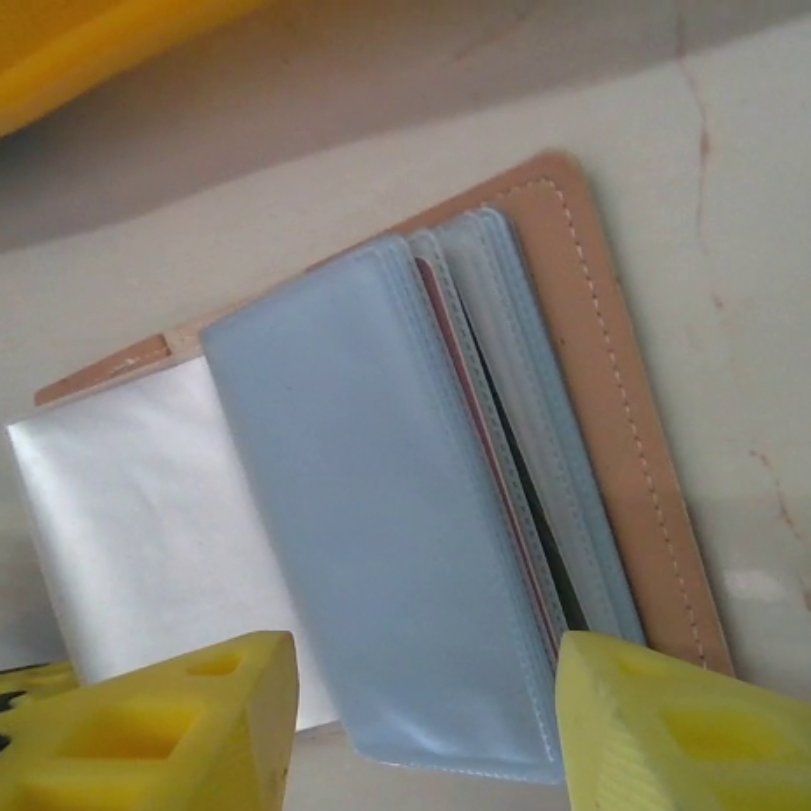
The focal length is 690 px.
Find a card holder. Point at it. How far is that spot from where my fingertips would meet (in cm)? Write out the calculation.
Where the fingertips would meet: pixel (428, 666), depth ≈ 9.4 cm
Card holder: pixel (342, 398), depth ≈ 12.2 cm
Ahead = object depth − fingertip depth = 12.2 − 9.4 = 2.8 cm
Right of the fingertips ≈ -1.5 cm
Down from the fingertips ≈ -3.8 cm
Straight-line distance = √(ahead² + right² + down²) = √(2.8² + (-1.5)² + (-3.8)²) = 5.0 cm
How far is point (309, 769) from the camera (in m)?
0.181
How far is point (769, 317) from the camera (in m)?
0.101
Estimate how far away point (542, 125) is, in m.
0.111
